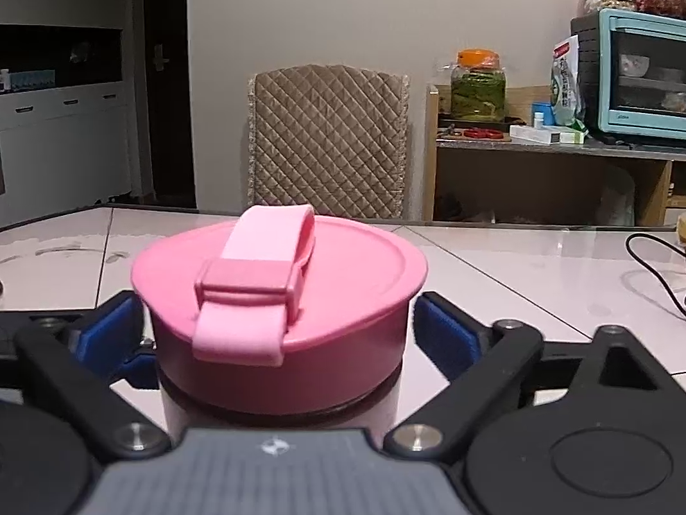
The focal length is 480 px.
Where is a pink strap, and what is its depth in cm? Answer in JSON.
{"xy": [248, 289], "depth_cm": 10.3}
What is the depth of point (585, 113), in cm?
96.4
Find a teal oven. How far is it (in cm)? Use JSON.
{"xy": [651, 75], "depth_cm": 84.5}
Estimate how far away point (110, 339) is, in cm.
11.3
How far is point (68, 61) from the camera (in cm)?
277.3
